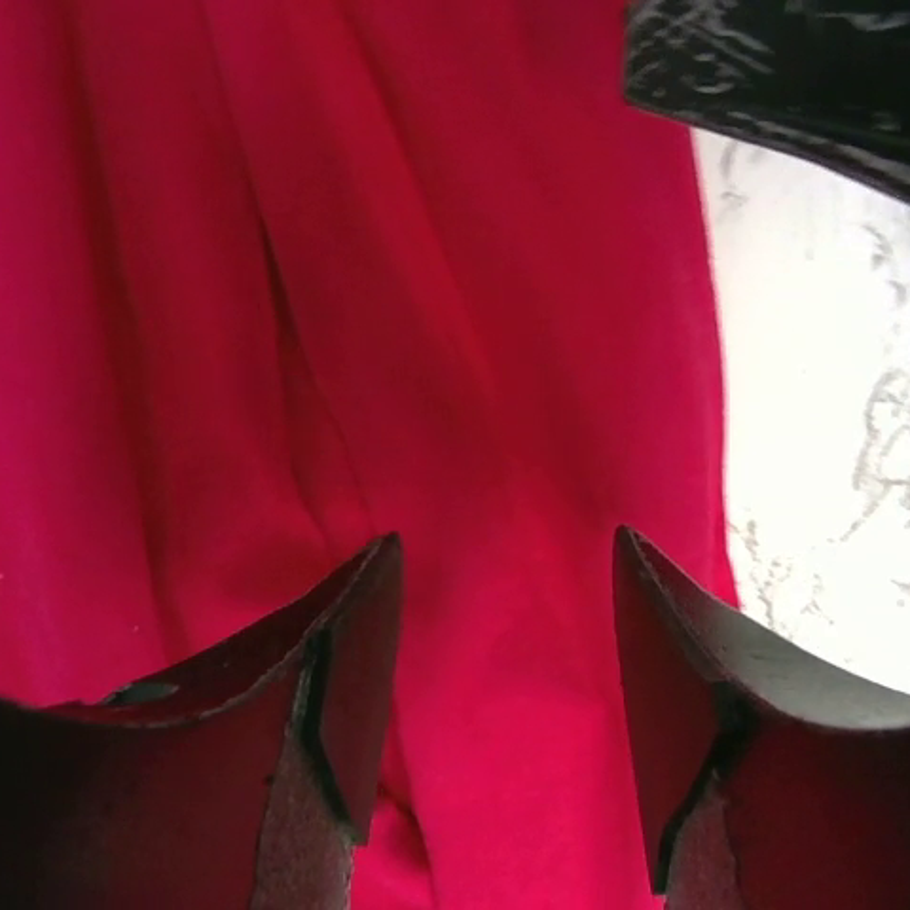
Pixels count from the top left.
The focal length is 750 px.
Input: Operator check: the red cloth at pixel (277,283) left or right of TCP?
Options: right | left
Output: left
Input: How far is the red cloth from me, looking through this camera?
Options: 14.7 cm | 30.9 cm | 137.5 cm | 65.2 cm
Output: 14.7 cm
